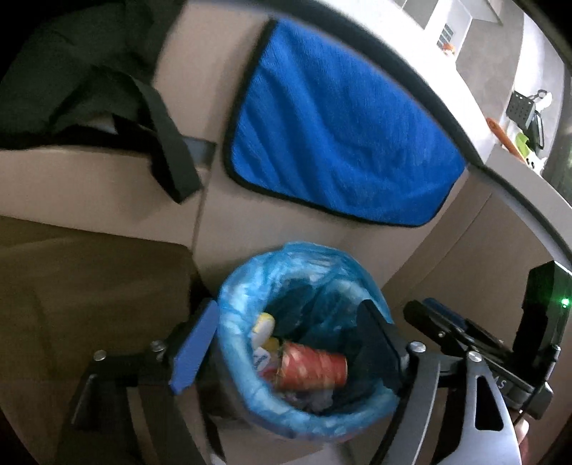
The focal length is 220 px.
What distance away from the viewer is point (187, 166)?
163 mm

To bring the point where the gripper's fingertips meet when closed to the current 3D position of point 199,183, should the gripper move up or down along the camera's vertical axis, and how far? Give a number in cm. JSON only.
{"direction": "up", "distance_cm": 8.6}

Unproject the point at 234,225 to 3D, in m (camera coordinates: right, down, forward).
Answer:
(-0.061, -0.018, 0.249)

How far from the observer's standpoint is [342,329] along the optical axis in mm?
296

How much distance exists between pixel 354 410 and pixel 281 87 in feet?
1.013

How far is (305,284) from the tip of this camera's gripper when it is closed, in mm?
165

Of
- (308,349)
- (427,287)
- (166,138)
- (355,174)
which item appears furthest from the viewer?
(427,287)

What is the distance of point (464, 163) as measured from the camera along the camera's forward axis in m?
0.267

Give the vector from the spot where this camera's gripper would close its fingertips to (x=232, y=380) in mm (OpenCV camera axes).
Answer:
(-44, 77, 17)

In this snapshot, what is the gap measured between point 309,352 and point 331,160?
23.3 centimetres

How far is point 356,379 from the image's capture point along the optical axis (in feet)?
0.806

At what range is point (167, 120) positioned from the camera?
0.440 feet

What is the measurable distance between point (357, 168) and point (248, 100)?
0.136m

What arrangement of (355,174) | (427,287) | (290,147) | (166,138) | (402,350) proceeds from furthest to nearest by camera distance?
(427,287)
(355,174)
(290,147)
(166,138)
(402,350)

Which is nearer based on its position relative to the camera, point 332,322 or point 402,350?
point 402,350

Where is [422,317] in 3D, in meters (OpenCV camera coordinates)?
(0.100, 0.056, 0.134)

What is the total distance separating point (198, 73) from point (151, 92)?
4.4 centimetres

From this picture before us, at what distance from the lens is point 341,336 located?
11.61 inches

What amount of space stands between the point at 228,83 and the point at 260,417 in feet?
0.899

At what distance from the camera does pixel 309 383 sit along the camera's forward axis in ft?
0.772

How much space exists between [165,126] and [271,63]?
98 millimetres

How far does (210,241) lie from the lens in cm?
25.5

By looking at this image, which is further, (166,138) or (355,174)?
(355,174)

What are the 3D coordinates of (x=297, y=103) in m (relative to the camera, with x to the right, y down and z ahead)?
(0.009, -0.118, 0.163)

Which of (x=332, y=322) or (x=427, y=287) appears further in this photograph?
(x=427, y=287)

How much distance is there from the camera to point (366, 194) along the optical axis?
254 mm

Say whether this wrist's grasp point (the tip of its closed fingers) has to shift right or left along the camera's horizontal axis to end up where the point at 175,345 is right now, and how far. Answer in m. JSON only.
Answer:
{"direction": "left", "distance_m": 0.044}
